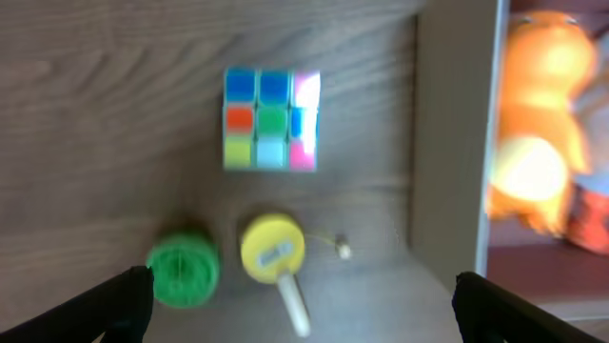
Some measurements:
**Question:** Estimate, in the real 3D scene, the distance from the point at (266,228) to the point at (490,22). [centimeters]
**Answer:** 18.7cm or so.

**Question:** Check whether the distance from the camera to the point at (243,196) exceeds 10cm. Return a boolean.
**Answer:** True

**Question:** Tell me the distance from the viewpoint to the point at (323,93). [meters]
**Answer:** It's roughly 0.235m from the lens.

